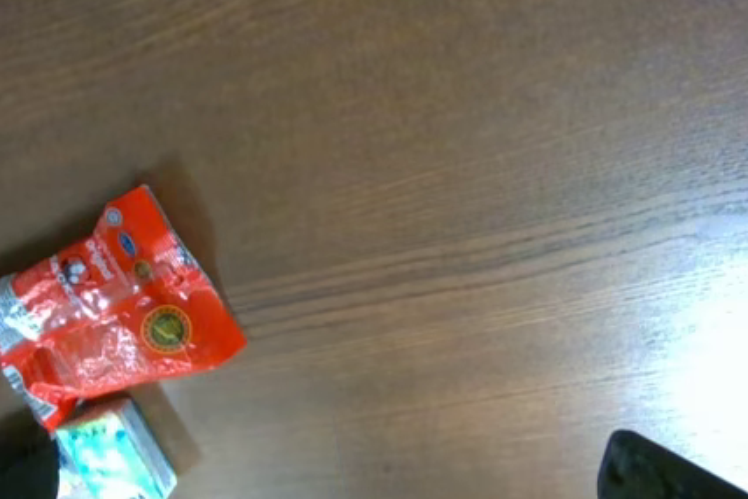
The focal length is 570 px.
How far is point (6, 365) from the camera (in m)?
0.350
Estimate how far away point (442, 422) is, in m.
0.346
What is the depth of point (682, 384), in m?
0.310
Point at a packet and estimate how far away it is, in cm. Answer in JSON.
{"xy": [104, 314], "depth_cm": 32.7}
